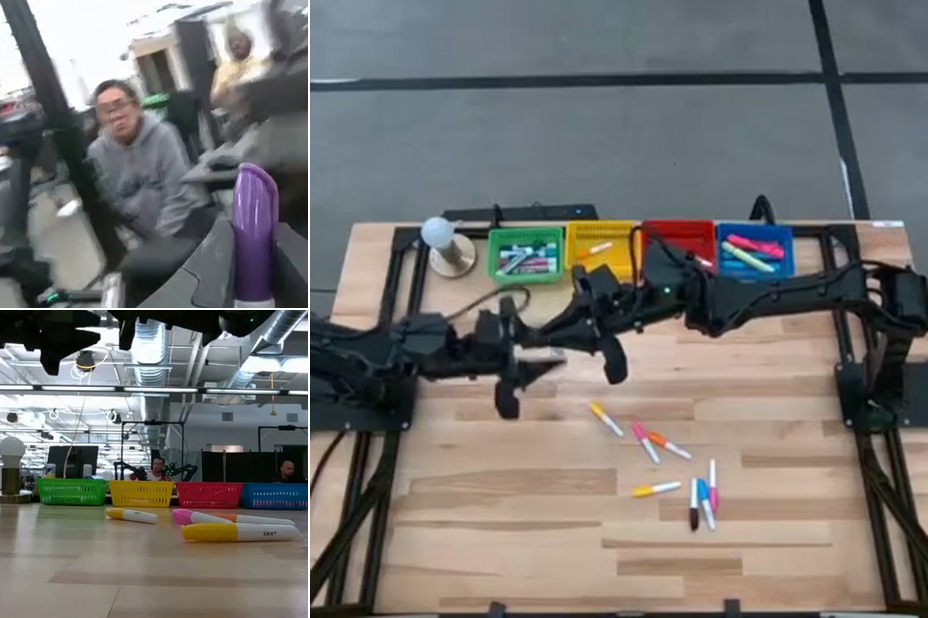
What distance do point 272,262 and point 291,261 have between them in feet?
0.046

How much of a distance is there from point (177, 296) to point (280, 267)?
1.24 inches

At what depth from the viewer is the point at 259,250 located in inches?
3.53

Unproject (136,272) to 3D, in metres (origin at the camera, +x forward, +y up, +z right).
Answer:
(0.200, -0.065, -0.009)

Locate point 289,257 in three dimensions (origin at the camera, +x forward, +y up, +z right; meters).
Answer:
(0.076, -0.023, 0.030)

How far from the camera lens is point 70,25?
11.140 feet

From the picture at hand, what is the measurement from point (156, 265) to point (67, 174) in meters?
0.390

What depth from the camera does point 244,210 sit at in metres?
0.093

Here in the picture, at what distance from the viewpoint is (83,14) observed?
3387 millimetres

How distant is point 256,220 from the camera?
0.091 meters

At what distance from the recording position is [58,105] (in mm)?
541

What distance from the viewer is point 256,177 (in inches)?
3.77

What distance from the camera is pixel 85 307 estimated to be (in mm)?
727

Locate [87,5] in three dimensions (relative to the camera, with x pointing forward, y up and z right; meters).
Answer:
(3.376, 1.302, -0.561)

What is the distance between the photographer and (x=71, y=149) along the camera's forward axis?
1.830 feet

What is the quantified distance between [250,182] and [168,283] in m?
0.041
